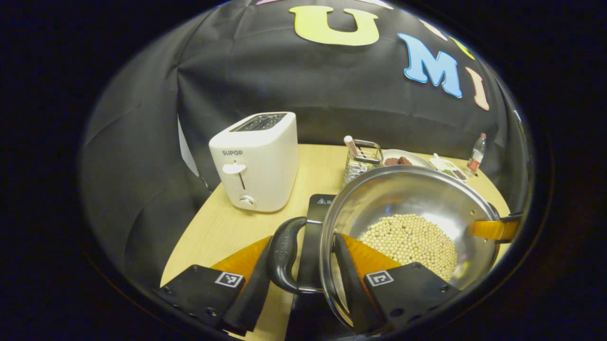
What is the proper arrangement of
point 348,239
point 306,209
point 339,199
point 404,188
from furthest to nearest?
point 306,209 > point 404,188 > point 339,199 > point 348,239

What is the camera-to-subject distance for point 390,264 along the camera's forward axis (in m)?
0.071

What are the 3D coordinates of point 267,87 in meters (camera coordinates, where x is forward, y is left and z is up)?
(0.441, 0.127, 0.337)

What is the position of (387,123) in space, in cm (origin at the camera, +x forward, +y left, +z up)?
(47.9, -31.2, 21.1)

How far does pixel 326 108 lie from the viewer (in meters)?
0.481

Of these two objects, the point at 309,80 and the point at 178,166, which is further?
the point at 178,166

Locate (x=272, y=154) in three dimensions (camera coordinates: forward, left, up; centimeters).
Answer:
(23.2, 4.9, 3.3)

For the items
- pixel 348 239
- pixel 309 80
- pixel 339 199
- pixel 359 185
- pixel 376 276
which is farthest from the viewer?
pixel 309 80

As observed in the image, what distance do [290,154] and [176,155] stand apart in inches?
20.78

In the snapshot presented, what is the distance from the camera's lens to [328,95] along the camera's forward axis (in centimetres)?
45.2

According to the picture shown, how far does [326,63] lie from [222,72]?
0.384 m

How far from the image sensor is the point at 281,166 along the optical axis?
266 millimetres

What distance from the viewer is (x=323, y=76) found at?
410 mm

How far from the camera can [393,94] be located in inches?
16.10

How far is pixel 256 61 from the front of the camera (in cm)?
37.4

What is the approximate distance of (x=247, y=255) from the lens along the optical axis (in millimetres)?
96

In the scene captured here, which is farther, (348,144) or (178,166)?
(178,166)

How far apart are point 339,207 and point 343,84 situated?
477 millimetres

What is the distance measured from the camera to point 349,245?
4.28 inches

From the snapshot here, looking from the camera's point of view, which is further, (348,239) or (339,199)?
(339,199)

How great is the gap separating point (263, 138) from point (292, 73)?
37.5 cm

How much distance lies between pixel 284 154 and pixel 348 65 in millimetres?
431

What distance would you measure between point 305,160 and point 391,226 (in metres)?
0.359
